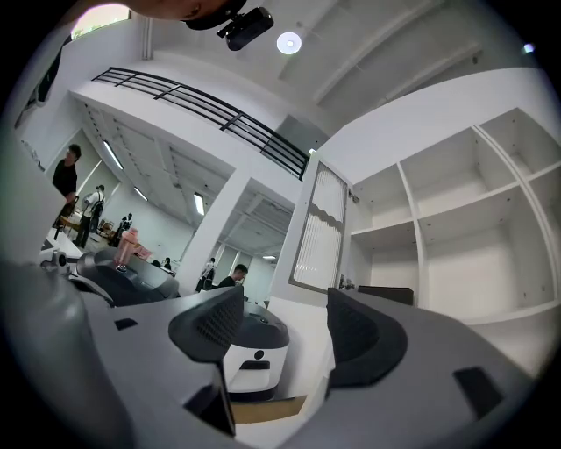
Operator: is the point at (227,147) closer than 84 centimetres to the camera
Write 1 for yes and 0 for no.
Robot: 0
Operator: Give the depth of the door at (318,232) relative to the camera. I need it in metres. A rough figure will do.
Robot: 0.47 metres.
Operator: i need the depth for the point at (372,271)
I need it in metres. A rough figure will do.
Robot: 0.60 metres.
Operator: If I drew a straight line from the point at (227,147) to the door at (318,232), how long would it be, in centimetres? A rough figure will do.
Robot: 171 centimetres.
